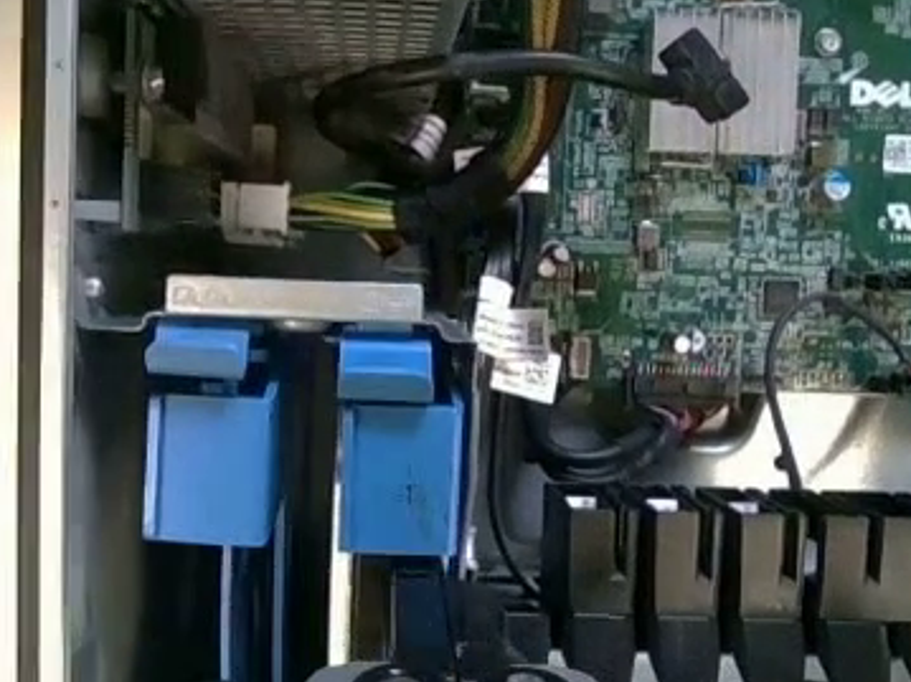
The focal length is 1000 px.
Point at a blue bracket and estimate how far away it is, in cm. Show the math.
Pixel: (402, 462)
Opposite edges: (402, 335), (402, 556)
Span in the image = 556 - 335 = 221 px
True span ≈ 3.9 cm
Depth = focal length * true span / span in the image = 1000 * 3.9 / 221 = 17.6 cm
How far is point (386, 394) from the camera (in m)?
0.168
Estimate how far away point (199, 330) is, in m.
0.173
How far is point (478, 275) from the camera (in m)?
0.257
